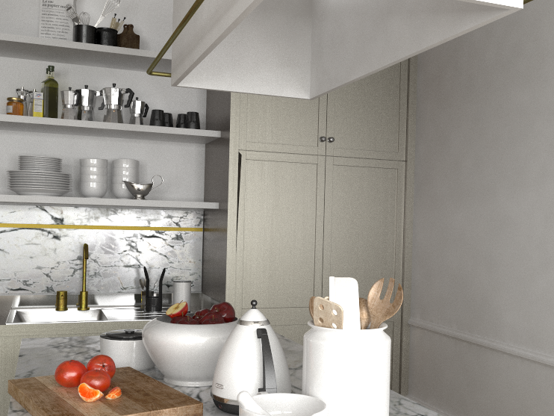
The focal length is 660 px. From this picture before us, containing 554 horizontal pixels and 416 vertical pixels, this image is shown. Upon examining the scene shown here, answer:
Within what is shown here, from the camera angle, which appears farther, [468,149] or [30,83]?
[30,83]

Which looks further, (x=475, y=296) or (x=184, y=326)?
(x=475, y=296)

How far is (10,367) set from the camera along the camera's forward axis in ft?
9.71

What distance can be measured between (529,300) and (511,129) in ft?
2.44

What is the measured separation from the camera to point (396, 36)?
1.42 meters

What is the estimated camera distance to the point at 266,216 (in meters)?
3.38

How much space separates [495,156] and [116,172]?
1.90 meters

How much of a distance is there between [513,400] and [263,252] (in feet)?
4.50

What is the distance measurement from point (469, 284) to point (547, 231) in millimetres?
581

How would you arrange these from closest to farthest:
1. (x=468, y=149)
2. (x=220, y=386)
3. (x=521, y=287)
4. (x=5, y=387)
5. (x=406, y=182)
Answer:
(x=220, y=386)
(x=521, y=287)
(x=5, y=387)
(x=468, y=149)
(x=406, y=182)

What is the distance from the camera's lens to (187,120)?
348 cm

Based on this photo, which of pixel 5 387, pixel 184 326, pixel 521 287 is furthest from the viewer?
pixel 5 387

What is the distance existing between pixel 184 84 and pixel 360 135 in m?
1.91

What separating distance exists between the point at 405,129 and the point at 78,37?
176 cm

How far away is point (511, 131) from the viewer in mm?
2870

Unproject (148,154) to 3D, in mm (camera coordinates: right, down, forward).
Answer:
(-708, -291, 3691)

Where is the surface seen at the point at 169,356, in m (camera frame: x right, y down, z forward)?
(-0.25, 0.35, 1.58)

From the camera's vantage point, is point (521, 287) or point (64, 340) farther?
point (521, 287)

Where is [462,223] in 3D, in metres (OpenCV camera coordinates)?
(0.90, 0.08, 3.18)

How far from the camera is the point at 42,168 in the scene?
3236 millimetres

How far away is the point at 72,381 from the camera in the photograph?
1.45 m

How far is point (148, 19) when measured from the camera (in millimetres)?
3702

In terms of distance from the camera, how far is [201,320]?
5.47 feet
